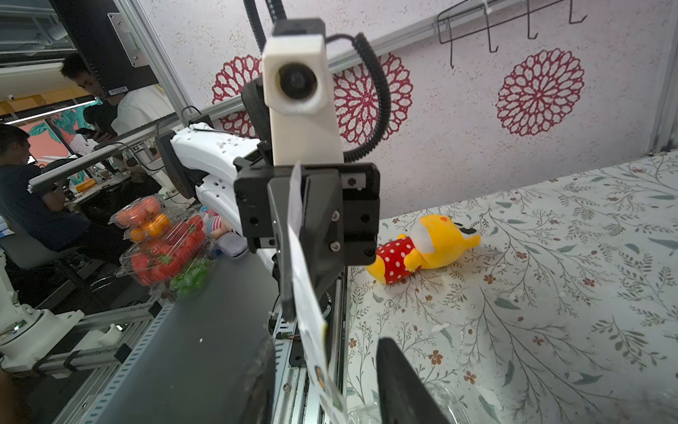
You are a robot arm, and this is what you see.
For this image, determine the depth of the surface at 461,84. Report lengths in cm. 60.1
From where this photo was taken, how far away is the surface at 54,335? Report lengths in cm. 68.7
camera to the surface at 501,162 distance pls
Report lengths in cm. 68.7
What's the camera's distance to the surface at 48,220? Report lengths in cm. 165.4
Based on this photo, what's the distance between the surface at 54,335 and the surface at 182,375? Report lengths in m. 0.497
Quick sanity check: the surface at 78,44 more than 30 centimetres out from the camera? Yes.
